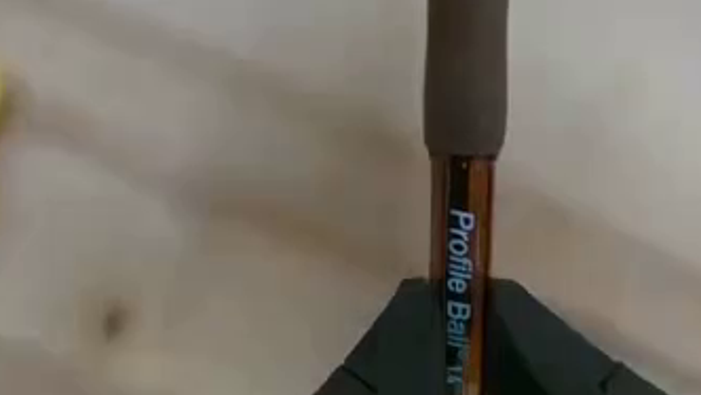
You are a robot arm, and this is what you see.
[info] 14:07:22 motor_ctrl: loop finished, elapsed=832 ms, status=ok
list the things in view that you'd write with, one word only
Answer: pen
distance from camera to the surface at (305, 379)?
Answer: ~4.8 inches
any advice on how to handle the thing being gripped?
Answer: hold it gently but firmly around the barrel so it doesn't slip or get crushed.
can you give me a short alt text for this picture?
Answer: a close-up of a slim, printed writing tool held by dark gripper fingers above a pale wooden surface.
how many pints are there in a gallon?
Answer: 8 pints
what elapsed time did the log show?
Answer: 832 ms
Work out which of the printed barrel @ (461, 246) and the surface at (653, 34) is closer to the camera.
Answer: the printed barrel @ (461, 246)
depth of the surface at (1, 178) relative to the surface at (417, 307), how much more
Answer: ~0.9 inches
